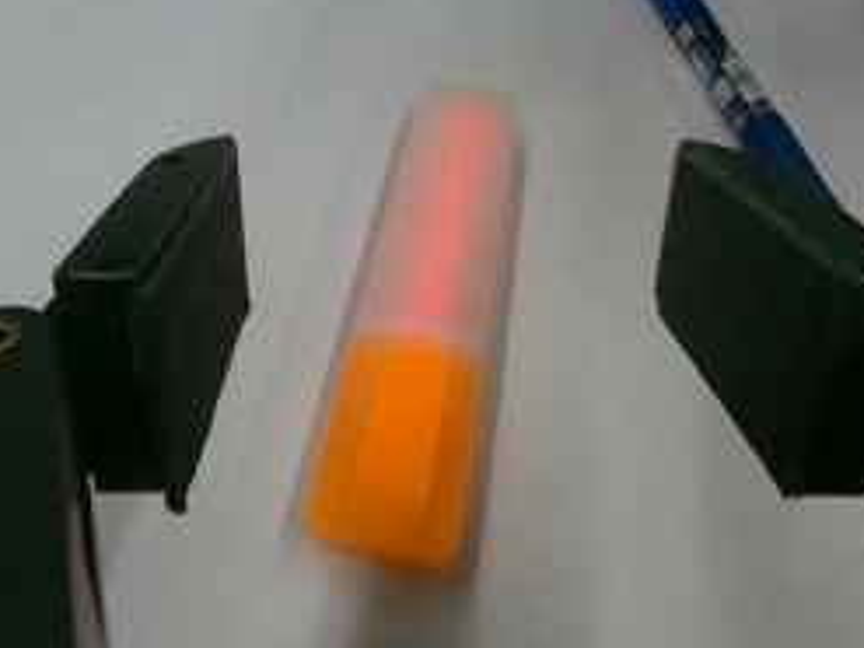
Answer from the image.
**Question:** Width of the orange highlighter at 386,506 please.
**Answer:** 26 millimetres

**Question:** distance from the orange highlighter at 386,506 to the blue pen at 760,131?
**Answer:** 141 millimetres

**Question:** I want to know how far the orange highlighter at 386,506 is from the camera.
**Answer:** 124 millimetres

